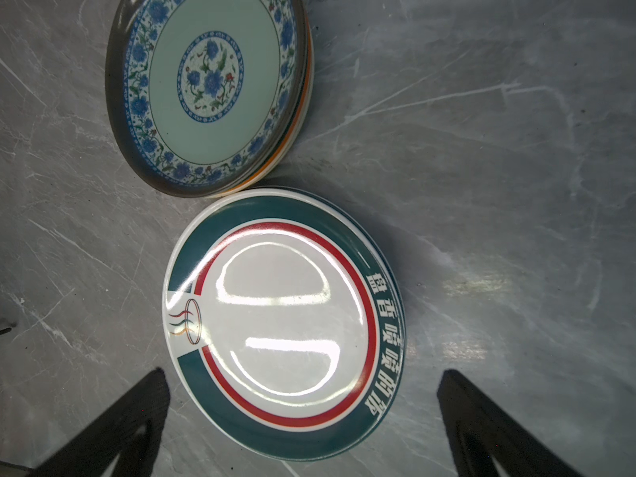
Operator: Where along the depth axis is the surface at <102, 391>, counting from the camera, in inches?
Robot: 10.8 in
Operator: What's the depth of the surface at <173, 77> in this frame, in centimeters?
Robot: 17.9 cm
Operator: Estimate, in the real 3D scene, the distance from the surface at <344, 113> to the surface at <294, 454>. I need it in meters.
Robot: 0.223 m
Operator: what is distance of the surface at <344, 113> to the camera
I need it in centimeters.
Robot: 17.9 cm
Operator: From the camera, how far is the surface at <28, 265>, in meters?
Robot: 0.284 m
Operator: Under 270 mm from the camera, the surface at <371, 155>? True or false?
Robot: true
